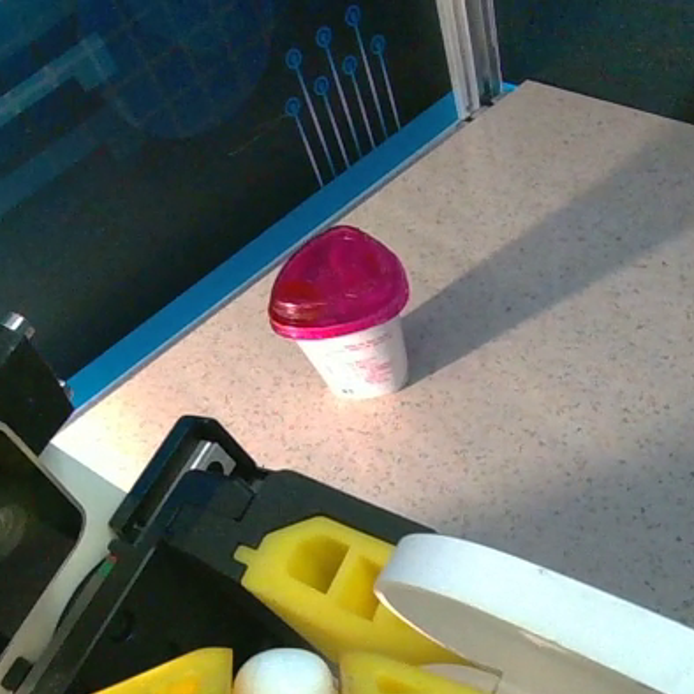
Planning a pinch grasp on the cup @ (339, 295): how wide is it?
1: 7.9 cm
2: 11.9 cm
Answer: 2
